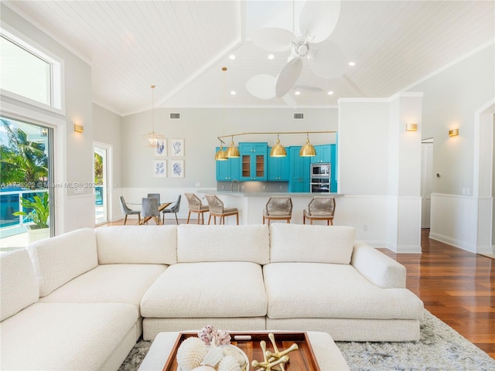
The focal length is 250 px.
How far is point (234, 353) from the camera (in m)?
1.103
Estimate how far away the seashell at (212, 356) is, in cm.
103.6
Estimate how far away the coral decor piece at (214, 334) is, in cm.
113.1
